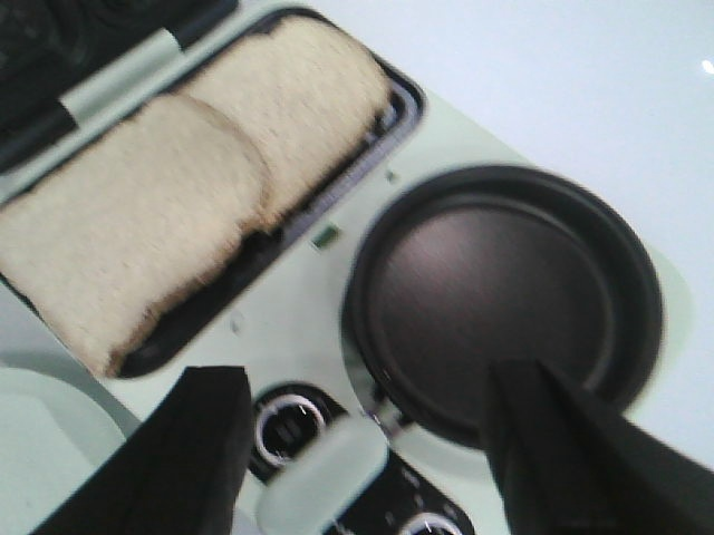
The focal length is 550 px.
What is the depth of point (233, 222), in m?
0.273
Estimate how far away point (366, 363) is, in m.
0.265
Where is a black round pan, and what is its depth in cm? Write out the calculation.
Pixel: (494, 262)
Endpoints: (352, 338), (648, 260)
Span in the image = √((648 - 352)² + (338 - 260)²) = 306 px
Physical span ≈ 16.1 cm
Distance from the camera = focal length · physical span / span in the image = 550 · 16.1 / 306 = 28.9 cm
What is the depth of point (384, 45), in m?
0.423
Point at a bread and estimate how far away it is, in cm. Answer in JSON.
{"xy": [301, 86], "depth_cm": 32.5}
